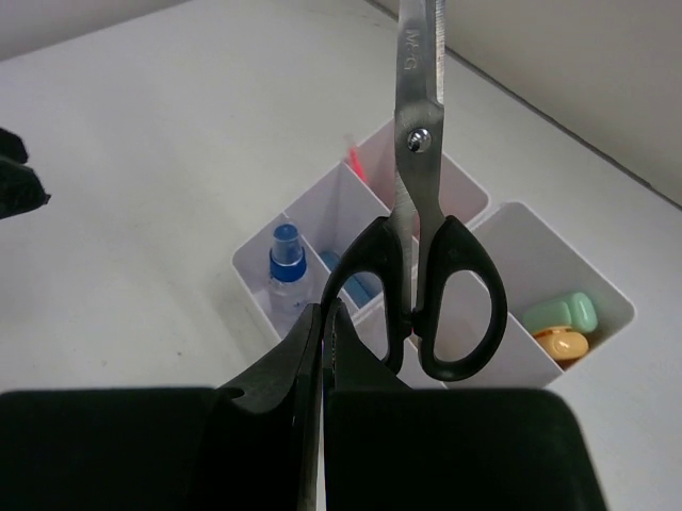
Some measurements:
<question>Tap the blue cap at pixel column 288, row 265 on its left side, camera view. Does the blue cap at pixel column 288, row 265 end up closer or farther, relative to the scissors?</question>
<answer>closer</answer>
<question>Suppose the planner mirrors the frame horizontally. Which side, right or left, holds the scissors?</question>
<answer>left</answer>
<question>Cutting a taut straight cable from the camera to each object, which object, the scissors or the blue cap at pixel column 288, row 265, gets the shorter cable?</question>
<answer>the scissors</answer>
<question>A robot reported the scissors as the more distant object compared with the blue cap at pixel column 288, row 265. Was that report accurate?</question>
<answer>no</answer>
